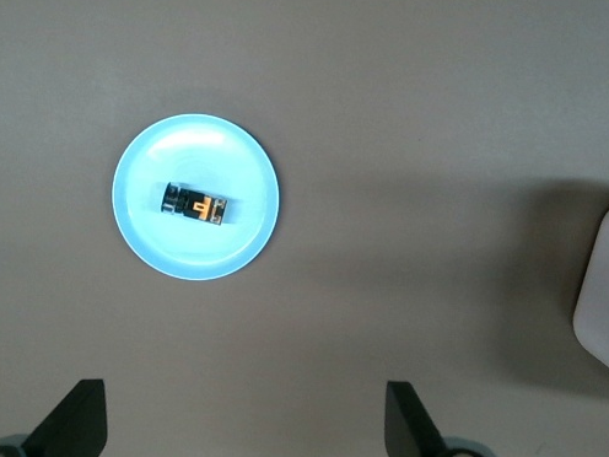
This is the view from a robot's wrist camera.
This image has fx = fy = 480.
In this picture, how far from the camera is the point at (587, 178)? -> 559mm
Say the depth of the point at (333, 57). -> 523mm
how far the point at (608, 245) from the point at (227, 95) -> 444mm
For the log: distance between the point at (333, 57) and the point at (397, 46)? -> 70mm
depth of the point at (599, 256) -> 541mm
